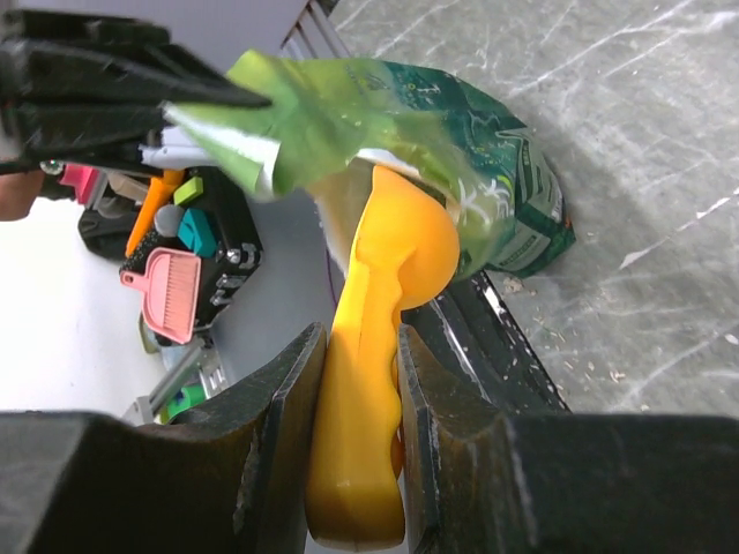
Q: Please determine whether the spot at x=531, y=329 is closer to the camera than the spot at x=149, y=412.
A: yes
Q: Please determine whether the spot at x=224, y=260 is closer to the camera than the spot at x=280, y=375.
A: no
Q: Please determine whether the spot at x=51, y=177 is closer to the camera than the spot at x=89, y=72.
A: no
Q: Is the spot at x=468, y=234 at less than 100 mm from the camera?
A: no
